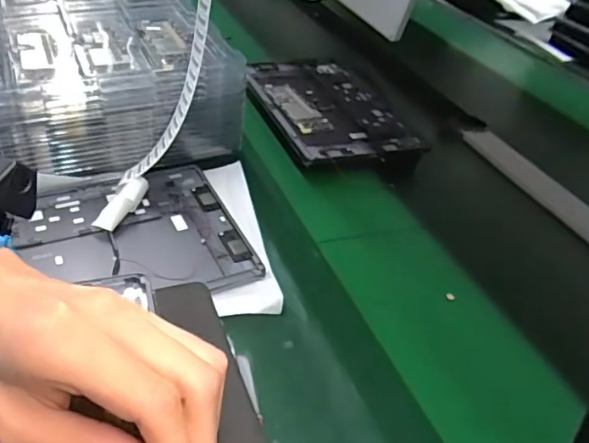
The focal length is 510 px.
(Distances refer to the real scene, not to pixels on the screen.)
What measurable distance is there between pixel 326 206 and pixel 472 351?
194 millimetres

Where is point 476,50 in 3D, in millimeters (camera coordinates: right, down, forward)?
(363, -352, 1138)

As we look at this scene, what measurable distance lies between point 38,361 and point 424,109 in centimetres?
69.0

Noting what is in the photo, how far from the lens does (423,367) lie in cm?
44.0

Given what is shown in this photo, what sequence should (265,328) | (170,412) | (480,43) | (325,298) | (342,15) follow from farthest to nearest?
(480,43) > (342,15) > (325,298) > (265,328) > (170,412)

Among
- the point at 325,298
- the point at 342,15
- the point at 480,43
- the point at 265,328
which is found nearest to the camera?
the point at 265,328

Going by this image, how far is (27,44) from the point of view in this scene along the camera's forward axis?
0.500 metres

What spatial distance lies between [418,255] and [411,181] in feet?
0.376

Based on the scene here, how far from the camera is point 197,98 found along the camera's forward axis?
1.614 ft

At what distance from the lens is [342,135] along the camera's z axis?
0.642m

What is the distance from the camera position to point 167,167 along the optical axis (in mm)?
526

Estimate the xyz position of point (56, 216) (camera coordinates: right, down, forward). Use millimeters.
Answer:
(-225, -5, 455)

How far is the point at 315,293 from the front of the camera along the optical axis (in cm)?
45.6

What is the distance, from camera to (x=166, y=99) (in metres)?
0.474

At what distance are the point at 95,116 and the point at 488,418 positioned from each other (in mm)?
410

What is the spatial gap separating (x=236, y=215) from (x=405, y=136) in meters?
0.274

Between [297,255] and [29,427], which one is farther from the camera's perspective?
[297,255]

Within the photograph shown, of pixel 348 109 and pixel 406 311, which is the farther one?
pixel 348 109

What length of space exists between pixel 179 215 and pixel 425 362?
25.1 centimetres

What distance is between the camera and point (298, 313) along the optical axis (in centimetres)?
43.6

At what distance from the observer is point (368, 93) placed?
2.448ft

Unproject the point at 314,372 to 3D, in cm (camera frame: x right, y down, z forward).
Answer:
(1.3, 11.4, 39.9)

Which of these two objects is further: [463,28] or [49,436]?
[463,28]
